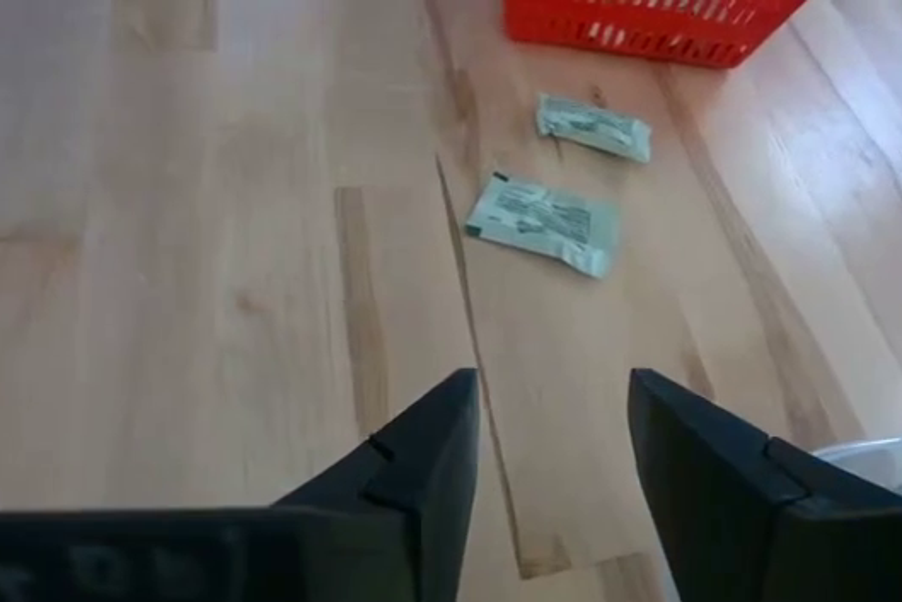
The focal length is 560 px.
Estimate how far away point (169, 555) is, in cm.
3.6
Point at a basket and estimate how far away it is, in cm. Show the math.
Position in the image: (655, 26)
Opposite edges: (507, 34), (769, 34)
Size in pixels = 769 - 507 = 262 px
True size ~ 12.7 cm
Distance from the camera = focal length * true size / size in pixels = 560 * 12.7 / 262 = 27.1 cm
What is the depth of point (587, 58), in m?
0.28
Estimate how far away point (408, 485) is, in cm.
6.3
